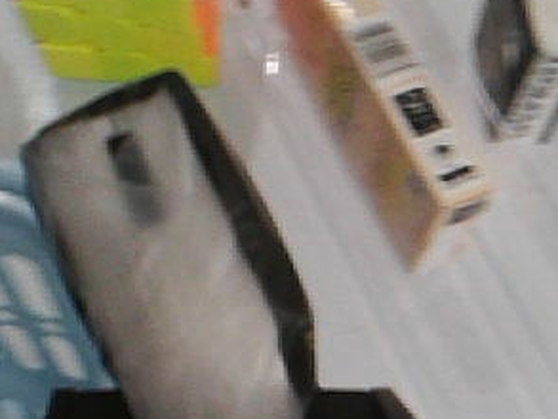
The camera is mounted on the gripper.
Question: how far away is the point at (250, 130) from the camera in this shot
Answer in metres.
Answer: 0.482 m

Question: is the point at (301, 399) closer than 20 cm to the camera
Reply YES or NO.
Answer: YES

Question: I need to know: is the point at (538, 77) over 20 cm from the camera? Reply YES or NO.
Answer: YES

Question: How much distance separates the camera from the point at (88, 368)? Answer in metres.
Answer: 0.378 m

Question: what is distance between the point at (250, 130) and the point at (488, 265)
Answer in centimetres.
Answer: 13.5 cm

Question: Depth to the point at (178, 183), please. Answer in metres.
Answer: 0.100 m

